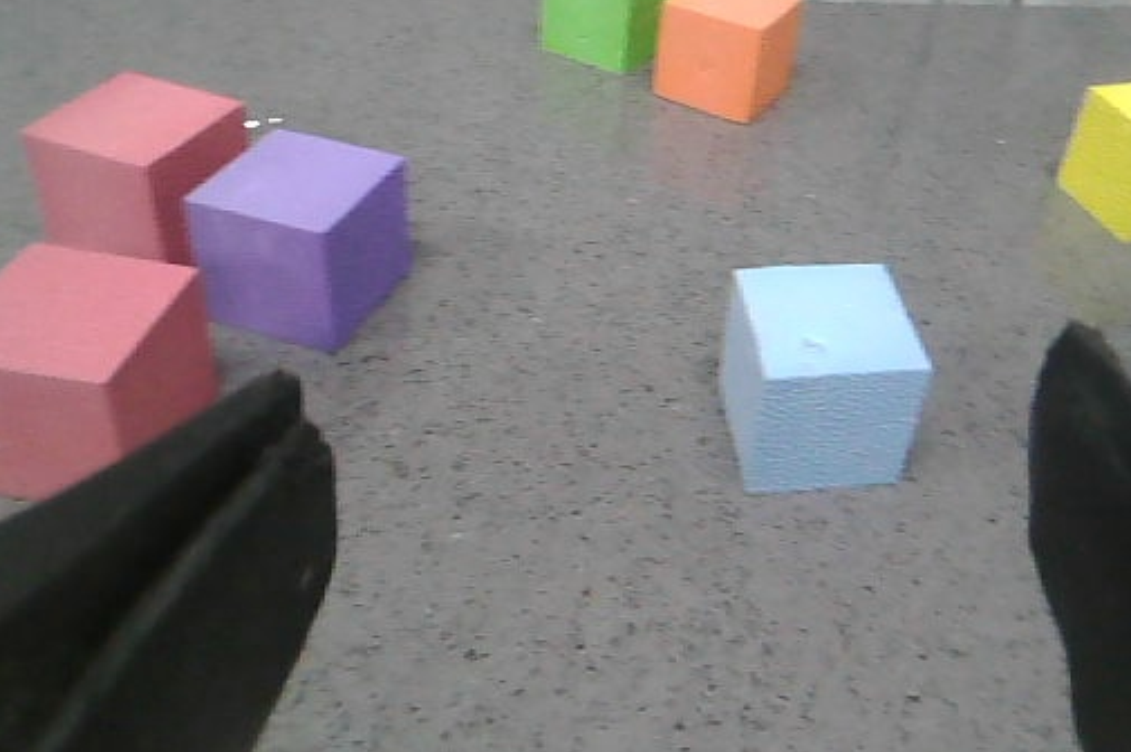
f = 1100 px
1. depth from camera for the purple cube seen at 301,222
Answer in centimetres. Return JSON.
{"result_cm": 41.3}
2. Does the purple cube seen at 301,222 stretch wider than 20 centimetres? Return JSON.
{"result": false}
